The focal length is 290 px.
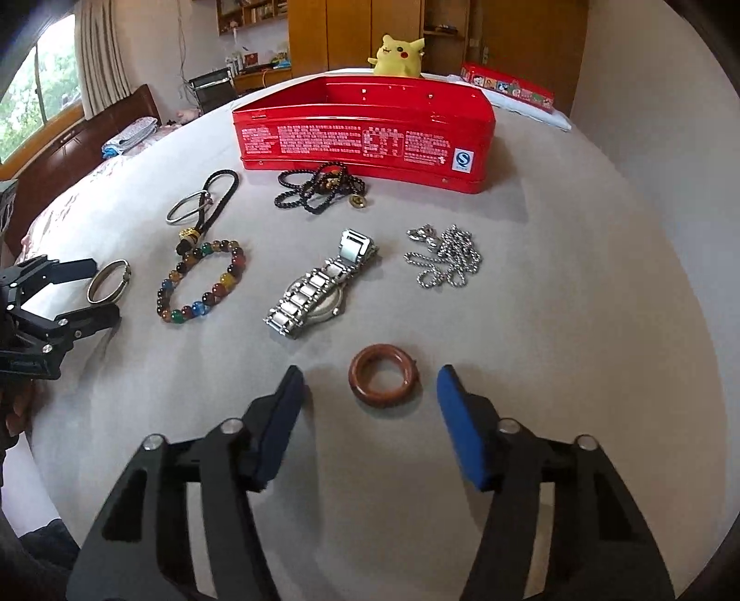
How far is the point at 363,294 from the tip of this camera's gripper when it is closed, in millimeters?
48

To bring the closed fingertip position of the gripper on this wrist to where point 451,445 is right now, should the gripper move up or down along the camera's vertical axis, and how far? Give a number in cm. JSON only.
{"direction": "down", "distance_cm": 2.3}

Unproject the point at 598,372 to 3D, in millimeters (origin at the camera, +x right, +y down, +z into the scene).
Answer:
(130, 39, 120)

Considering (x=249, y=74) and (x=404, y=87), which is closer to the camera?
(x=404, y=87)

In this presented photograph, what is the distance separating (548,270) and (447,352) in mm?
103

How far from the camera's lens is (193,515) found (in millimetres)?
77

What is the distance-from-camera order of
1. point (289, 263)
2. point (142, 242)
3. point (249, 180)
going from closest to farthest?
point (289, 263) < point (142, 242) < point (249, 180)

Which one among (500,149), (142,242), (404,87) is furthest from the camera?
(404,87)

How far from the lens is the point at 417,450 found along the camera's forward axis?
0.103 metres

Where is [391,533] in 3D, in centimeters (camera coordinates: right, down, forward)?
(0.8, 8.8, 8.2)

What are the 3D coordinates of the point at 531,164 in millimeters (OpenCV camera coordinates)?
(199, -172, 282)

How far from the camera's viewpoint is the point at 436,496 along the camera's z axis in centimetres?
9.1

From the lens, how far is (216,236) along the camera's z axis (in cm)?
18.7

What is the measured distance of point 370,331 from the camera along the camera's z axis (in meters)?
0.139

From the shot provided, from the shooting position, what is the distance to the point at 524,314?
145 mm

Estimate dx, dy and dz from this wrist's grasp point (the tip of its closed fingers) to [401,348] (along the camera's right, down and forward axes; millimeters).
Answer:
(13, -15, 4)

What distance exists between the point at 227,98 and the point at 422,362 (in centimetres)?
266.3

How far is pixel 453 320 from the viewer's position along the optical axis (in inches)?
5.63

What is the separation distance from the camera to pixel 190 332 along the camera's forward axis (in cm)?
13.5

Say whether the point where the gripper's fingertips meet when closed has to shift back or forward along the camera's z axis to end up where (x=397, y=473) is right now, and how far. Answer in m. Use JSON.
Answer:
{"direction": "back", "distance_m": 0.032}

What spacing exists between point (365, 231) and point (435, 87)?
1.033 ft

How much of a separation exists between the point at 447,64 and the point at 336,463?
8.472 feet

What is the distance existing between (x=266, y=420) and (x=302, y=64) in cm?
268.9

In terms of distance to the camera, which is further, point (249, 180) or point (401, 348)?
point (249, 180)

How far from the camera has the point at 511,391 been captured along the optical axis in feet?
0.386

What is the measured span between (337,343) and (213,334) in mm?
68

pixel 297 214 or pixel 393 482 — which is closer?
pixel 393 482
